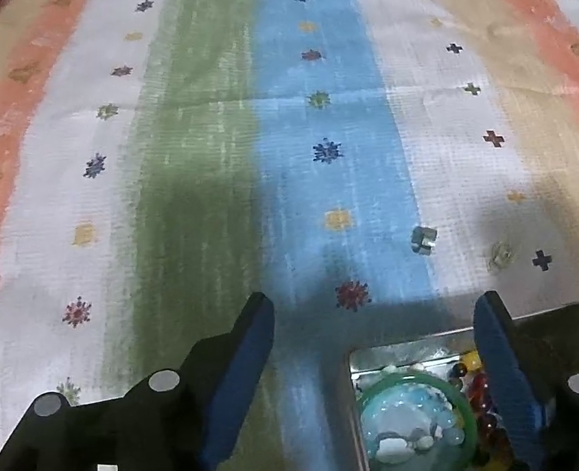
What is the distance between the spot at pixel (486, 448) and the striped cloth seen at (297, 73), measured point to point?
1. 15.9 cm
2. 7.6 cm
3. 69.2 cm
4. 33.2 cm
4
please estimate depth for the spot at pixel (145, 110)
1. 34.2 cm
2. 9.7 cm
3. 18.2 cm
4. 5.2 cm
1
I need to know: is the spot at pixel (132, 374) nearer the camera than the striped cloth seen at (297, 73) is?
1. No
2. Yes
2
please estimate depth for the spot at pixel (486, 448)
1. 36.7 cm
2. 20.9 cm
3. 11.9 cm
2
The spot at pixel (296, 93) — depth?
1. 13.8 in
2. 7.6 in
1
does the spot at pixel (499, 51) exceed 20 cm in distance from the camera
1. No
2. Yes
2
